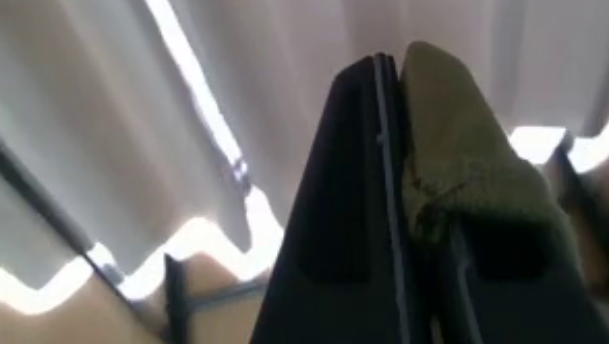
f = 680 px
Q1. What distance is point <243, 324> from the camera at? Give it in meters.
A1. 1.200 m

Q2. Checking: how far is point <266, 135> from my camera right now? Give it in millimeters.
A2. 1034 mm

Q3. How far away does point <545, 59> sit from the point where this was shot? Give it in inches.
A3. 41.5 in

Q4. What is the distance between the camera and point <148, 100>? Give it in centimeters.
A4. 91.1 cm

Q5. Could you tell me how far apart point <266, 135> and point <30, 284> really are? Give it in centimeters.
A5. 55.6 cm

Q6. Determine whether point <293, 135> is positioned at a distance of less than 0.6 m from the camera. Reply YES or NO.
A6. NO

